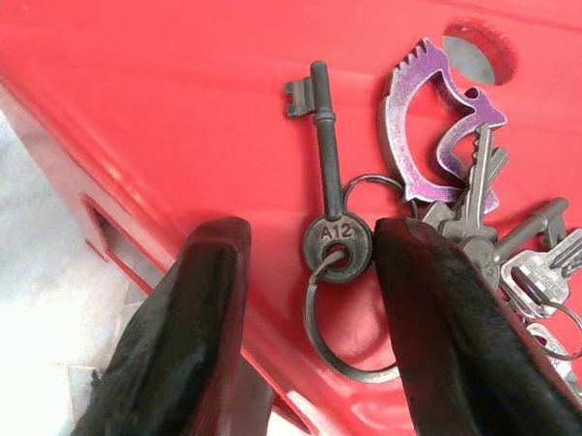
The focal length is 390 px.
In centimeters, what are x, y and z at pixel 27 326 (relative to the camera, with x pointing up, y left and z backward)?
(-12.9, 31.3, -45.5)

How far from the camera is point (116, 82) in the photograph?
0.101 meters

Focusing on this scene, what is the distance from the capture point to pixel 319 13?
0.397ft

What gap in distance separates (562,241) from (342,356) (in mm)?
83

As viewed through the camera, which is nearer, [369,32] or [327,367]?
[327,367]

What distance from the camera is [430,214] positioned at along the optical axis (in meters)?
0.112

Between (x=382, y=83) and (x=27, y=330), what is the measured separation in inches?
19.98

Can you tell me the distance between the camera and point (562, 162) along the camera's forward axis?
0.449 ft

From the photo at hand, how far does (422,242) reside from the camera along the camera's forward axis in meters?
0.087

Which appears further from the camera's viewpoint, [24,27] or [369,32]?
[369,32]

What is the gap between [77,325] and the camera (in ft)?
1.536

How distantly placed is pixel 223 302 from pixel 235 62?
7.5 cm

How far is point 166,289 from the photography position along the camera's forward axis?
68 mm

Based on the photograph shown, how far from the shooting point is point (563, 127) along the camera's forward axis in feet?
0.464

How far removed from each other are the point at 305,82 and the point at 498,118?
0.222ft

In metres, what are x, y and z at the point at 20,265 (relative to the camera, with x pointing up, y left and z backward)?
(-0.058, 0.328, -0.463)

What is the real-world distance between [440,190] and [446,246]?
39 millimetres

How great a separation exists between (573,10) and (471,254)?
128mm

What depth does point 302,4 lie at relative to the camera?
0.120 metres

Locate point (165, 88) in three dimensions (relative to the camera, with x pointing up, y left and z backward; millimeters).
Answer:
(36, 35, -105)

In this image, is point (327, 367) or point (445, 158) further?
point (445, 158)
